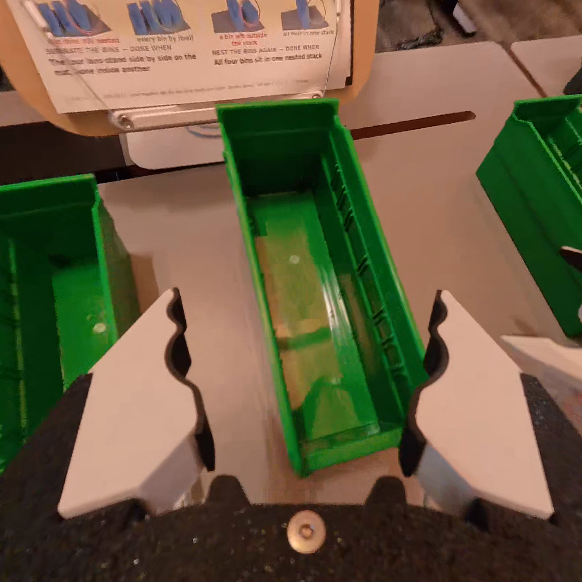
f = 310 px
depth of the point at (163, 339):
9.9 cm.
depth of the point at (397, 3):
198.2 cm.
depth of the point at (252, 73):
32.6 cm.
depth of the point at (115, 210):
39.8 cm.
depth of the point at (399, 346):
22.6 cm.
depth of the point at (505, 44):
191.1 cm.
